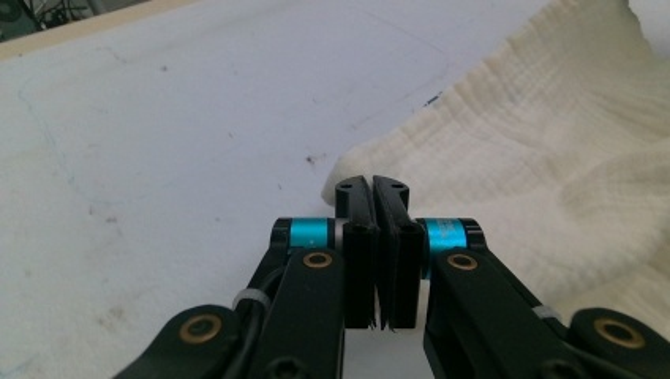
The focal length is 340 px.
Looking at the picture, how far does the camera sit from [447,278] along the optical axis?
66mm

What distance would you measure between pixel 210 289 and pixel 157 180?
0.080m

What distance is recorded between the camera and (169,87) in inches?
10.10

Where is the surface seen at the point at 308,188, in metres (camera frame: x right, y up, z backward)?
(-0.014, 0.000, -0.197)

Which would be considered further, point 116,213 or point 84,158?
point 84,158

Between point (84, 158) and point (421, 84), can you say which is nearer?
point (84, 158)

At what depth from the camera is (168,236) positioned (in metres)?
0.176

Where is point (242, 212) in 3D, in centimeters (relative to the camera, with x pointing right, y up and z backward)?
(-4.9, -1.3, -18.6)

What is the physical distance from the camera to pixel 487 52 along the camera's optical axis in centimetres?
30.4

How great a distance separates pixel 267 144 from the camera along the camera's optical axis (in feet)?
0.721

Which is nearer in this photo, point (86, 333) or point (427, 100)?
point (86, 333)

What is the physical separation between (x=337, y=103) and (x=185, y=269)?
0.494 feet

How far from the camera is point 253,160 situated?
211 millimetres

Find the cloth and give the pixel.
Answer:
(553, 135)

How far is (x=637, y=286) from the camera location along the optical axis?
0.153 meters

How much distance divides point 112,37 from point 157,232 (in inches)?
8.92

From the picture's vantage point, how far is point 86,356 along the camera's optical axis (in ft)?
0.454

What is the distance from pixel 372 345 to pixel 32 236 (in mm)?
178
